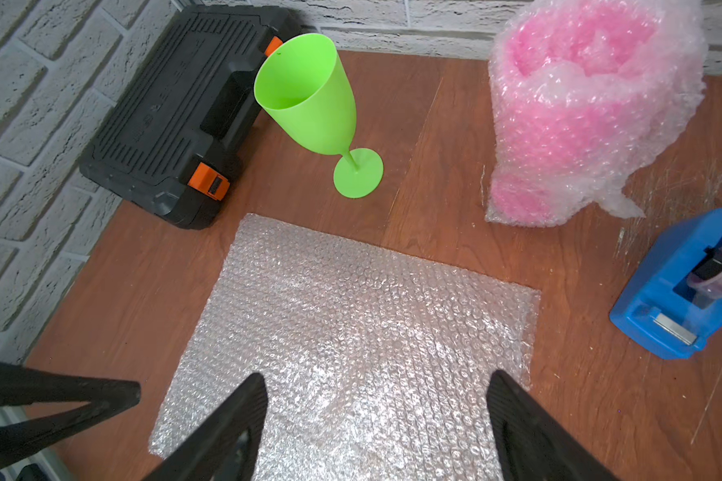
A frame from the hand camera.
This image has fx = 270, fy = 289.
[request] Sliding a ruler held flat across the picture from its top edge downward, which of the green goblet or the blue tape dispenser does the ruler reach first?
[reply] the green goblet
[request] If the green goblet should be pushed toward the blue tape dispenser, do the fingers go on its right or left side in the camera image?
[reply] left
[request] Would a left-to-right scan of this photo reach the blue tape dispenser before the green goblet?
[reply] no
